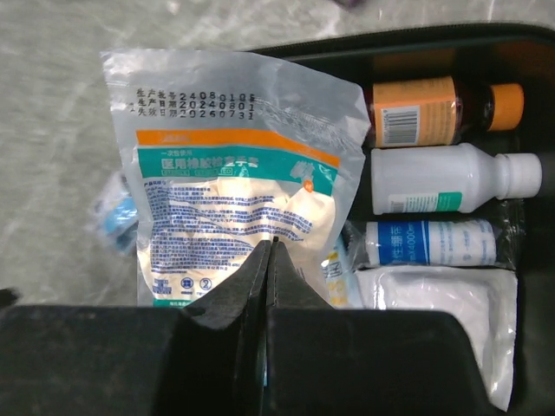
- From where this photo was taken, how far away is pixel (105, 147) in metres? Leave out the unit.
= 0.332
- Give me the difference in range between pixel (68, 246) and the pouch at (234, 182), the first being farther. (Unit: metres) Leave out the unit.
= 0.214
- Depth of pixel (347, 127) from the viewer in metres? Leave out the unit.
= 0.135
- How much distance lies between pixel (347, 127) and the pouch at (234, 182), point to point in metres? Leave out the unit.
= 0.050
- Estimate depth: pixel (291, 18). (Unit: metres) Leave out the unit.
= 0.276
